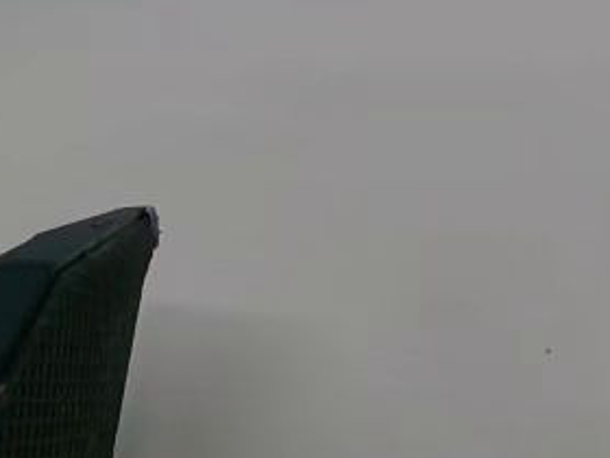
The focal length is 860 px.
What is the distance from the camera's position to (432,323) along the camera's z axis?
0.129 metres

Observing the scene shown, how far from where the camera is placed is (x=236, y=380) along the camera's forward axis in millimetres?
118

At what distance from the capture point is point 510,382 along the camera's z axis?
123mm

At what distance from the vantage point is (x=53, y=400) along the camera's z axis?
7.3 cm

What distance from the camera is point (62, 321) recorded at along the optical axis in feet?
0.244

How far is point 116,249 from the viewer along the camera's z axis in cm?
8.9
